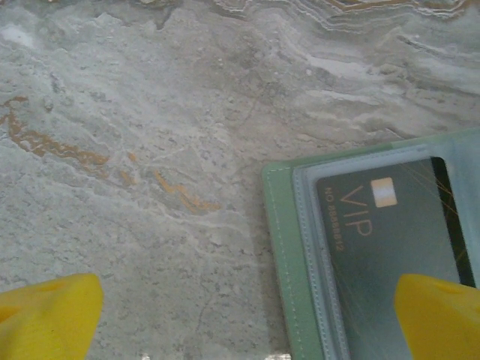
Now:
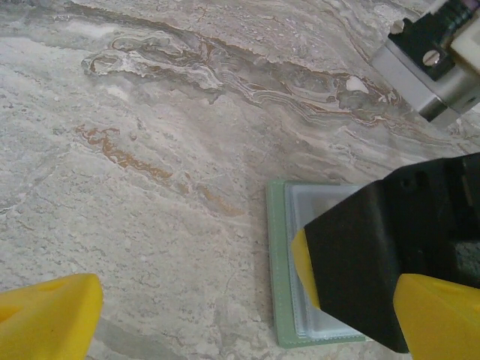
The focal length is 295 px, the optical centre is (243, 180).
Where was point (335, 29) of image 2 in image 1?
out of view
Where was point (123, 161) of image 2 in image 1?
[38, 147]
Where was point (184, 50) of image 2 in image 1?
out of view
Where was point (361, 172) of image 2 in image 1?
[425, 112]
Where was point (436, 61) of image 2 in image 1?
moved
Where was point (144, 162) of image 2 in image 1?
[67, 144]
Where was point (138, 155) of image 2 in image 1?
[58, 134]
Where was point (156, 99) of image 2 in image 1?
[75, 36]
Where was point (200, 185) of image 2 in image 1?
[151, 170]
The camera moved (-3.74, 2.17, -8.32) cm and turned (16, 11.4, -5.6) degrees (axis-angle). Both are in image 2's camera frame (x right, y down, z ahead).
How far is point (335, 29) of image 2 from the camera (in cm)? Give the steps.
Same point in image 1: out of view, so can't triangulate
Depth by eye ≈ 28.7 cm
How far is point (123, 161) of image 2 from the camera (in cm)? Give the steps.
Same point in image 1: (38, 147)
Lens distortion: small
With the camera's turn undone = (38, 147) rotated by (-16, -11.4, 5.6) degrees = (-63, 205)
Parallax in x = -63 − 123 = -186 px
Pixels from centre = -63 − 243 = -306 px
Depth = (focal length × move right − pixels from centre × move ahead) ÷ parallax = (295 × (-3.74) − (-306) × (-8.32)) ÷ (-186) = (-1103.3 − 2545.92) ÷ (-186) = -3649.22 ÷ (-186) = 19.6 cm
